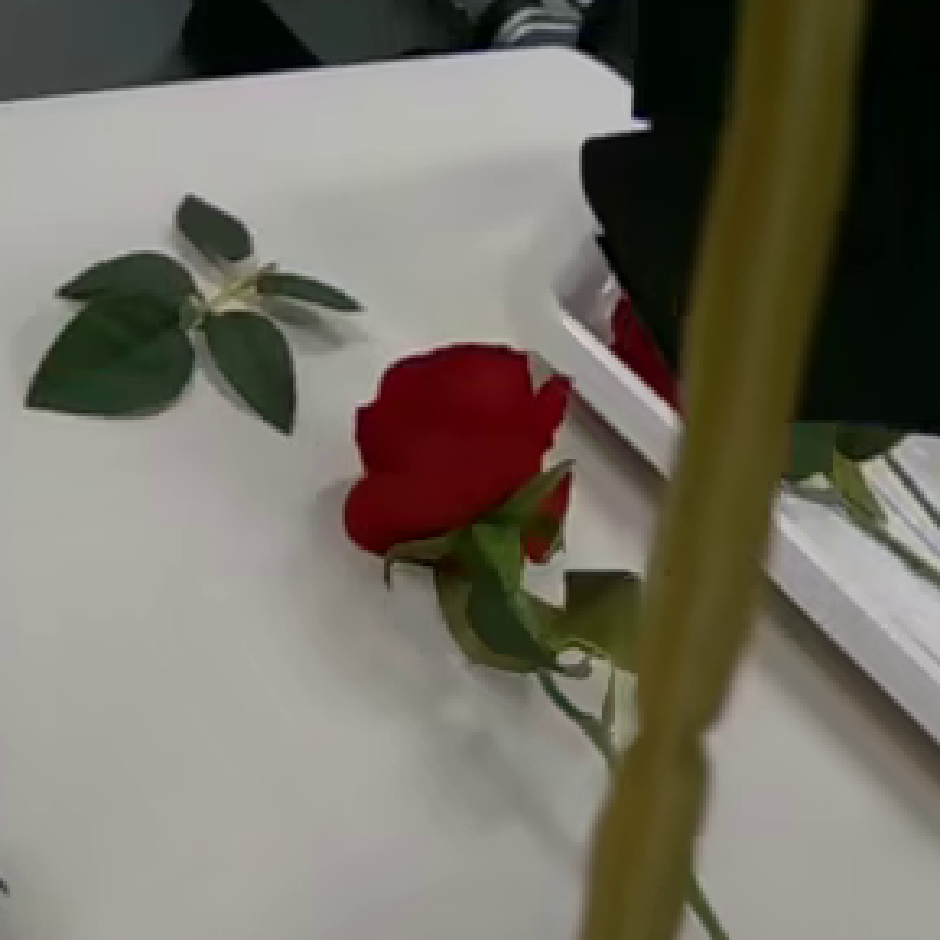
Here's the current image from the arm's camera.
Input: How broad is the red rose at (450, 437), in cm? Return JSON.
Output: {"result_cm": 7.2}
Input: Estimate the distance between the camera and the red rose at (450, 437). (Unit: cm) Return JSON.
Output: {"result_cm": 41.4}
